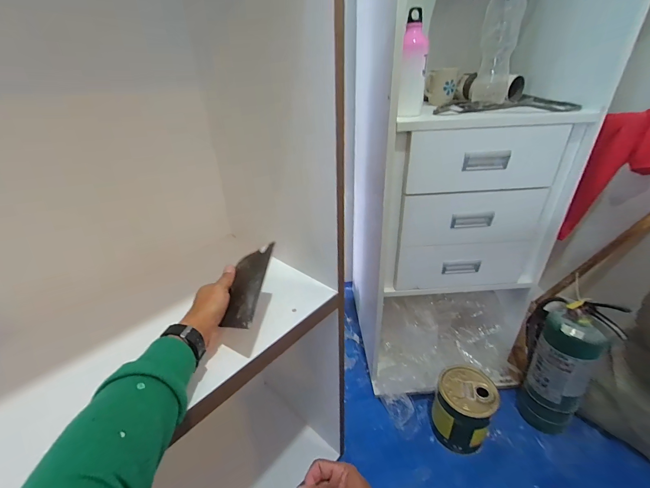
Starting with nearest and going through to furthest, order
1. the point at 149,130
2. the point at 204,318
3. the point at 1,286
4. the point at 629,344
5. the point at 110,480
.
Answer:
the point at 110,480 → the point at 204,318 → the point at 1,286 → the point at 149,130 → the point at 629,344

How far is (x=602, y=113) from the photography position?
65.6 centimetres

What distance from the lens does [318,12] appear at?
0.378m

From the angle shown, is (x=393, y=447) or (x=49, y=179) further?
(x=393, y=447)

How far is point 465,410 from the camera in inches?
32.61

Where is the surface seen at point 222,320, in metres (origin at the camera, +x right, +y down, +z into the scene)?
(-0.157, 0.117, 0.460)

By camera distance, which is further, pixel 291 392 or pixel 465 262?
pixel 291 392

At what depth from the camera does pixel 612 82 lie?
2.027 ft

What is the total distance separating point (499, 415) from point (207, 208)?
1.101 meters

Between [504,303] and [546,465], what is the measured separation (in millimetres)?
461

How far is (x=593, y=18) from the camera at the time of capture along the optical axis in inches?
27.71

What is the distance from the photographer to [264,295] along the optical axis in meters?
0.591

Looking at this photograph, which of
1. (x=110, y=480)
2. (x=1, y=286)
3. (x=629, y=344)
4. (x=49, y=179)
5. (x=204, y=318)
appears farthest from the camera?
(x=629, y=344)

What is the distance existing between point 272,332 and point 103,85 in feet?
1.950

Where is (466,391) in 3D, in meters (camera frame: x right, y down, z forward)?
(0.407, 0.424, 0.869)

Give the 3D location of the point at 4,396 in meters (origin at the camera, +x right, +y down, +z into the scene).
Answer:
(-0.524, 0.248, 0.493)

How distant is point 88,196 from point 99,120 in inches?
6.16

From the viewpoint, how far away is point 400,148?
681mm

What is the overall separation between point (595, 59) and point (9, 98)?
3.843 ft

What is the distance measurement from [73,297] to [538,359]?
120.6cm

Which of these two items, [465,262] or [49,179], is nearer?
[49,179]

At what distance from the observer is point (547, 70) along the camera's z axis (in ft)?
2.839

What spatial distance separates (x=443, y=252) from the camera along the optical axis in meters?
0.834
